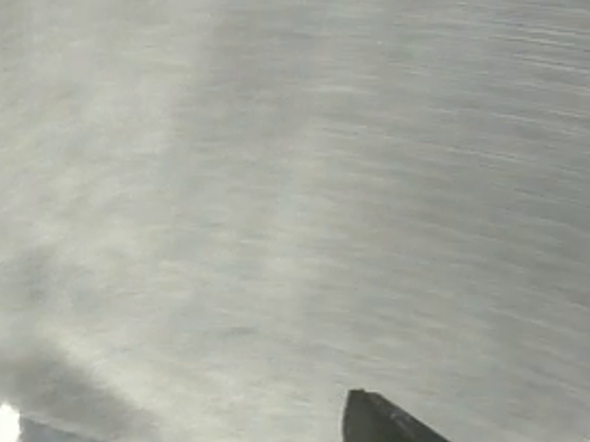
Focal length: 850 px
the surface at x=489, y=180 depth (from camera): 18.9 centimeters
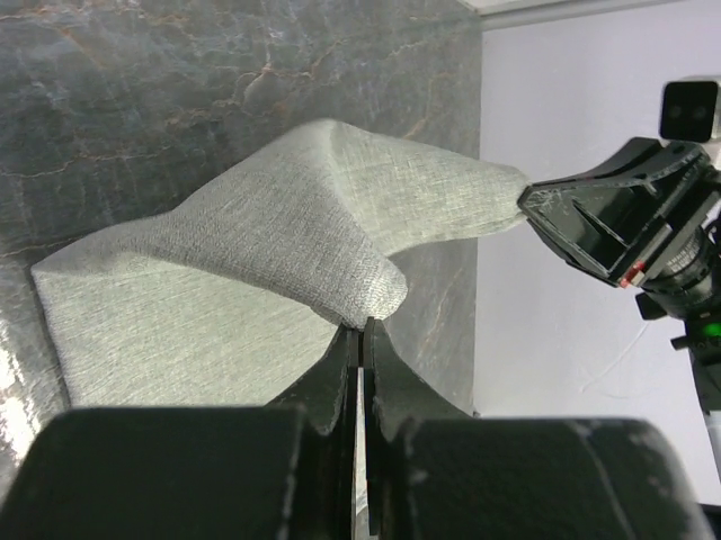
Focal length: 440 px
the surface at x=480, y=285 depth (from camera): 79.9 centimeters
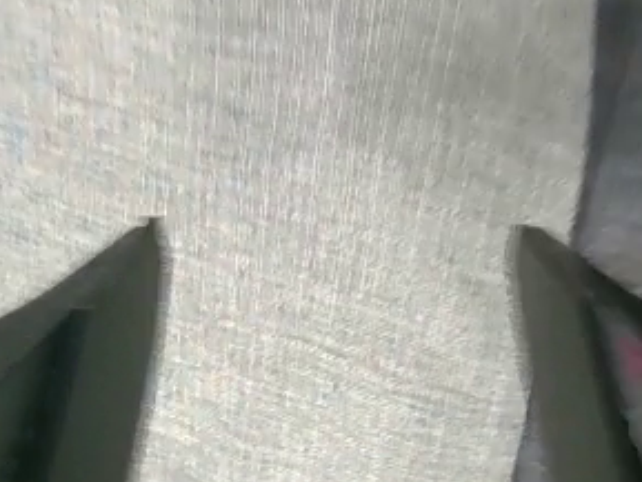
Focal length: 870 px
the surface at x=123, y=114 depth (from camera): 21.1 centimeters
